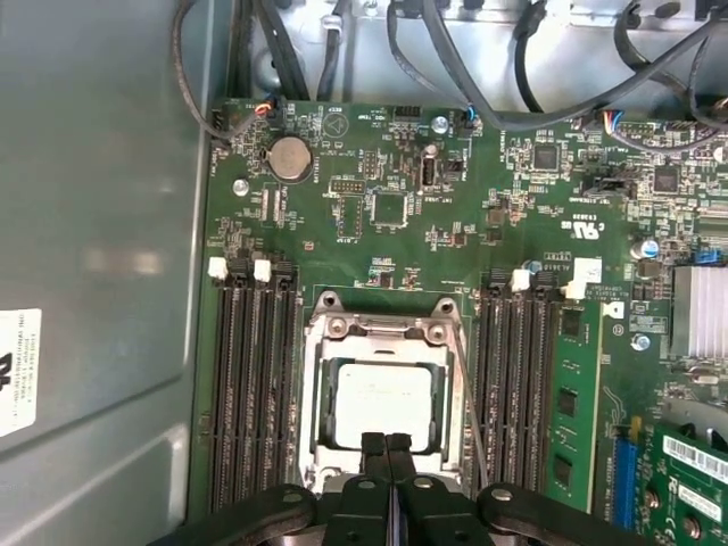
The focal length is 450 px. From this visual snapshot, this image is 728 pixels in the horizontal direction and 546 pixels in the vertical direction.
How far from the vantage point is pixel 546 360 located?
0.209 metres

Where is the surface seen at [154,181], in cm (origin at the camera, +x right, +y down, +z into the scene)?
(-8.0, -3.7, 17.3)

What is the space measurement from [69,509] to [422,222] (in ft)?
0.567

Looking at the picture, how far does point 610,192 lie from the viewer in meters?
0.215

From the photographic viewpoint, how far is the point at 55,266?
0.121m

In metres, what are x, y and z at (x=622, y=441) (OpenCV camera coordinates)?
(0.121, 0.076, 0.207)

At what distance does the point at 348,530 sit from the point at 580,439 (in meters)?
0.135

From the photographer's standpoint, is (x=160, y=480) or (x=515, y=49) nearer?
(x=160, y=480)

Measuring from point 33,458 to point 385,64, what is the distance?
22.0cm

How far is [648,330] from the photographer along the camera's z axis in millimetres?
213

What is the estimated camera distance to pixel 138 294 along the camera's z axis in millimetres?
166

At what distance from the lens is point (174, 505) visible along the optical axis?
8.34 inches

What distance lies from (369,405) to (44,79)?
0.166 meters

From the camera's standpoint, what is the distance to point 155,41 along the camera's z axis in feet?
0.548

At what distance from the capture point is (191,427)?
0.217 meters

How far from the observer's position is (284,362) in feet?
0.704

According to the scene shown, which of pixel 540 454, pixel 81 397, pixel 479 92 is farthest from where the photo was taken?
pixel 540 454

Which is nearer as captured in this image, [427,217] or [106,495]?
[106,495]

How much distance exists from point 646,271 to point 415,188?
0.115 m

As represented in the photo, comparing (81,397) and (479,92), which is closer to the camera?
(81,397)

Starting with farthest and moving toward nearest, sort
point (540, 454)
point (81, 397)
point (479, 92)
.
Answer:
point (540, 454), point (479, 92), point (81, 397)

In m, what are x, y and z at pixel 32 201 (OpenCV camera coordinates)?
(-0.082, -0.019, 0.112)

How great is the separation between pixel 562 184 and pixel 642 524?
0.156 m
